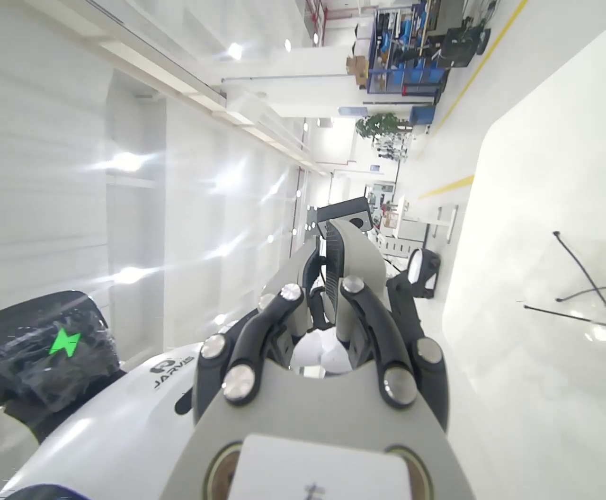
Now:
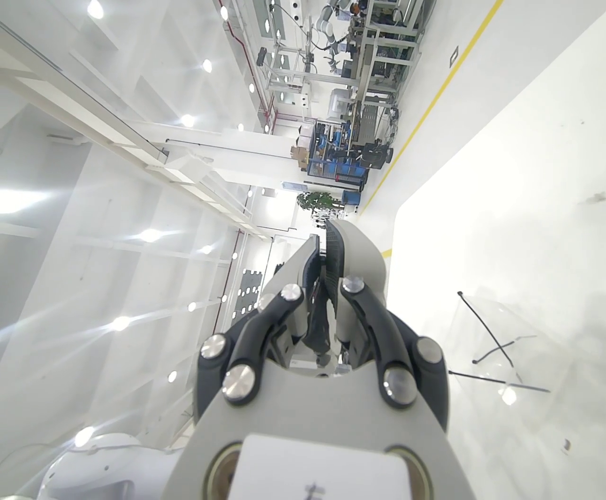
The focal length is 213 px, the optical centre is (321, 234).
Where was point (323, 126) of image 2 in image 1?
[386, 16]
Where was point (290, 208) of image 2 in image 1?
[349, 138]
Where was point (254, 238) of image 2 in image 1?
[314, 175]
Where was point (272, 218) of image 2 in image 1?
[330, 152]
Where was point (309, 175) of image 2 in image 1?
[370, 93]
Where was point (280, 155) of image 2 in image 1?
[334, 73]
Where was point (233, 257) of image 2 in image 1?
[297, 195]
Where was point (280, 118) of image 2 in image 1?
[331, 18]
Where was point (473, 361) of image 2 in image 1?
[557, 299]
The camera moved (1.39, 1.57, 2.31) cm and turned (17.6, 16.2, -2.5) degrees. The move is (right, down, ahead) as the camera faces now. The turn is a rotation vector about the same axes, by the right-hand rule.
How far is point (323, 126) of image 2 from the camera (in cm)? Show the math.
Match in image 1: (386, 16)
Lens distortion: small
Without the rotation = (386, 16) rotated by (-17.6, -16.2, 2.5) degrees = (323, 127)
Shift in y = 127 - 126 = 1 px, too small to triangulate
Depth by eye ≈ 461.1 cm
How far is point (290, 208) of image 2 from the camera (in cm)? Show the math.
Match in image 1: (349, 138)
Lens distortion: small
Without the rotation = (349, 138) rotated by (-17.6, -16.2, 2.5) degrees = (291, 209)
Shift in x = 291 - 290 = 1 px, too small to triangulate
Depth by eye ≈ 719.6 cm
